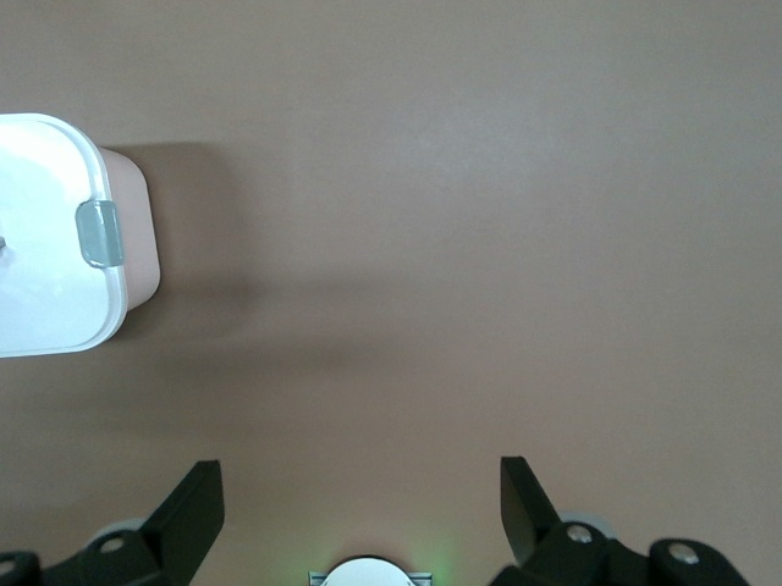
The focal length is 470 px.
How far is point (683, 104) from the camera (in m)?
0.58
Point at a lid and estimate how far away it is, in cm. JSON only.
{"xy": [64, 296], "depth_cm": 47.7}
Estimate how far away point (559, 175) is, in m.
0.59
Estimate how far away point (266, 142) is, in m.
0.59
